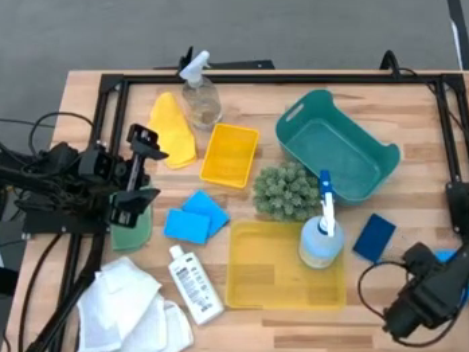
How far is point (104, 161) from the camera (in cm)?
72.9
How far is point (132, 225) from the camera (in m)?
0.746
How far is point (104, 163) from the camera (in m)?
0.729
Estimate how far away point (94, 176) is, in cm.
70.4
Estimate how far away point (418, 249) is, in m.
0.852
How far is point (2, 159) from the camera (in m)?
0.771
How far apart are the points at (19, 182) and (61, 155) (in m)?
0.185
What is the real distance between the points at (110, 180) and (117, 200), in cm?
5.0
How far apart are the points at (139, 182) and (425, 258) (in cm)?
56.3
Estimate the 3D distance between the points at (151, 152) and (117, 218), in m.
0.126
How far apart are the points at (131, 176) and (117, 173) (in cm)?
2.3
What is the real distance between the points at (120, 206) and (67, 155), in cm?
13.7
